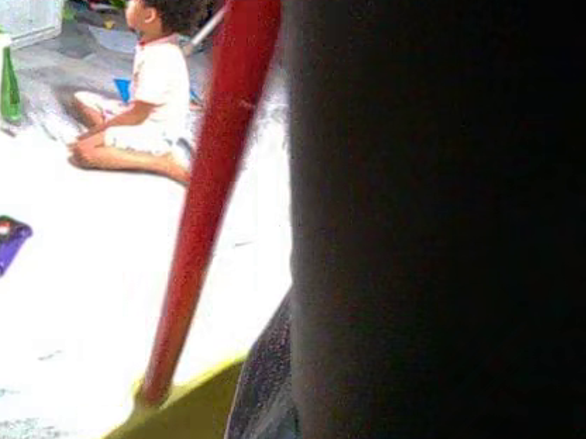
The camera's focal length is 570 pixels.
Question: The spot at (x=338, y=10) is how far from the spot at (x=33, y=359)?
[1] 2428 millimetres
[2] 1129 millimetres
Answer: 2

Question: Tell me how far into the scene the spot at (x=454, y=298) sits, measured from the camera.
[1] 41 millimetres
[2] 61 millimetres
[3] 19 millimetres
[4] 28 millimetres
Answer: 2

Question: Judging from the image, how far is the spot at (x=340, y=151) from the spot at (x=333, y=186)?
Answer: 4 millimetres

Question: Distance of the spot at (x=33, y=359) from the lens?
[1] 1056 millimetres
[2] 702 millimetres
[3] 1589 millimetres
[4] 467 millimetres
Answer: 1

Question: Please tell me the depth of the spot at (x=338, y=10) as seen from the camera.
[1] 27 millimetres
[2] 121 millimetres
[3] 58 millimetres
Answer: 3

